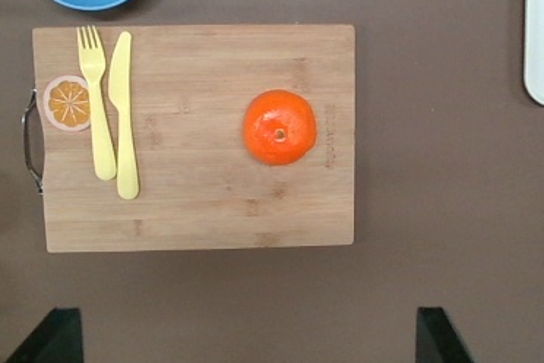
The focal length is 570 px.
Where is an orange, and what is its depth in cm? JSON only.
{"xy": [280, 129], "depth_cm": 54.2}
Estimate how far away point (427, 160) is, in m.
0.62
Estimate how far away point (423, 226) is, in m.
0.63
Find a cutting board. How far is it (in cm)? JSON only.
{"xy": [209, 195], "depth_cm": 60.1}
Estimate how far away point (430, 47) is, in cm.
61.1
